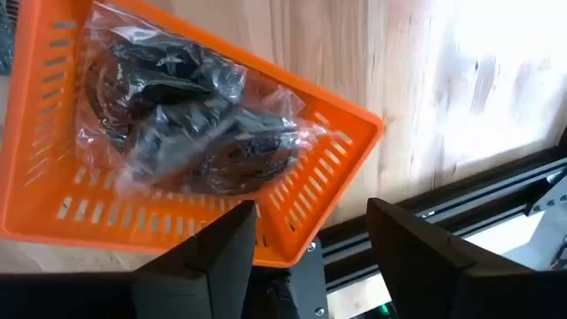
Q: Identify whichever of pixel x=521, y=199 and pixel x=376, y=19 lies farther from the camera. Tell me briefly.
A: I'd go with pixel x=521, y=199.
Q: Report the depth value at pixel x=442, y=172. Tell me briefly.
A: I'd say 270 mm.
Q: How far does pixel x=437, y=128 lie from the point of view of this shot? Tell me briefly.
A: It's roughly 241 mm from the lens.
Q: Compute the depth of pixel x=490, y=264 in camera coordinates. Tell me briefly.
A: About 58 mm from the camera.
